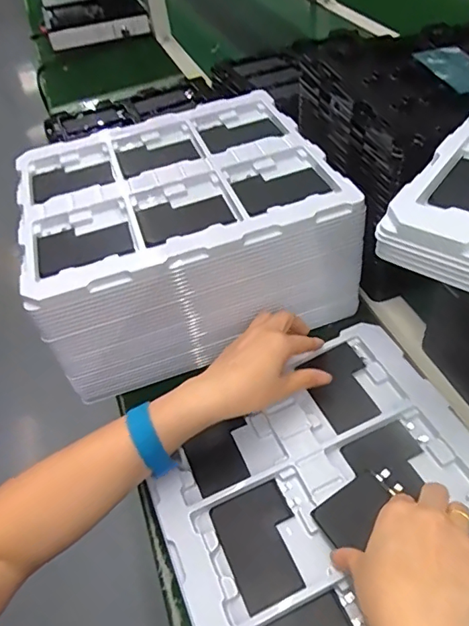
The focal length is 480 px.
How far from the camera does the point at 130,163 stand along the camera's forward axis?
1.819 feet

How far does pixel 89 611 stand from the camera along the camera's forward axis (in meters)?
0.75

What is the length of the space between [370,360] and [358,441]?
93 millimetres

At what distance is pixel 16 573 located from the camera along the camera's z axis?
0.36m

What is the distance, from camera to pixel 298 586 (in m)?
0.35

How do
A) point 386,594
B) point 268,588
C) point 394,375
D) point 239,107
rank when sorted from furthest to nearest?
point 239,107
point 394,375
point 268,588
point 386,594

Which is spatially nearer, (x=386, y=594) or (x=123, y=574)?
(x=386, y=594)

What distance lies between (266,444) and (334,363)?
0.372ft

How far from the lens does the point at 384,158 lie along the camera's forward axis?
1.517 ft

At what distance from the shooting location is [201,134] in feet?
1.94

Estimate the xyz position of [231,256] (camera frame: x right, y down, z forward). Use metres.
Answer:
(-0.002, -0.051, 0.441)

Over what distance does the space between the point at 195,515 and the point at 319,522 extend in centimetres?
10.4

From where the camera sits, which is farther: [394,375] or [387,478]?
[394,375]

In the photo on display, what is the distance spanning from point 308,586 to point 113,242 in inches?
13.48

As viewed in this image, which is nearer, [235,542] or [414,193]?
[414,193]

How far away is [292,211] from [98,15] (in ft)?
4.12

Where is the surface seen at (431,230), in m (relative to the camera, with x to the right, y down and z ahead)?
(0.121, -0.050, 0.295)

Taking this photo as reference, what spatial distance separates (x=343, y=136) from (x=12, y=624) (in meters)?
0.81

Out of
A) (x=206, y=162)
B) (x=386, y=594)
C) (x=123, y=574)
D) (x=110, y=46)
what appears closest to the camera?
(x=386, y=594)

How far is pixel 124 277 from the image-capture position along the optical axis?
1.384ft

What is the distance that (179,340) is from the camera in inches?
19.20

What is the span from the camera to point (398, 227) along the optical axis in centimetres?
30.4

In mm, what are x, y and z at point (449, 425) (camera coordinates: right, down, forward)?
(195, 102, 428)
